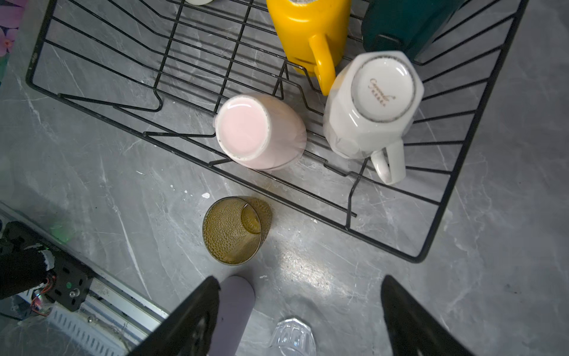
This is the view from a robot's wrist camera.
1. Cropping slivers off the image's lower edge, which object is lost sooner, the white mug near (376, 93) or the yellow mug near (311, 24)?
The white mug
2. In a horizontally mirrored copy of this shot, the pale pink rounded mug near (259, 128) sits on which side of the white mug near (376, 93), right or left?
Right
3. Which word wrongly describes where the white mug near (376, 93) is relative to the pale pink rounded mug near (259, 128), left or right?
Left
